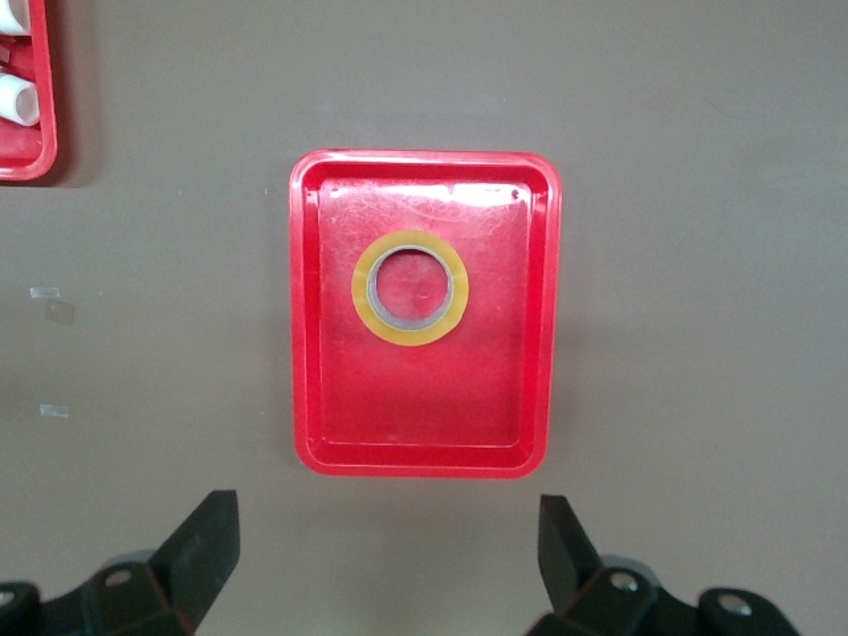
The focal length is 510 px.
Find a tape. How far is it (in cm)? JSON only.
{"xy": [404, 331], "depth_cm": 49.3}
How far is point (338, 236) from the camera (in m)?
0.531
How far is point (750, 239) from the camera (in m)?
0.529
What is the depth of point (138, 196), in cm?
52.7
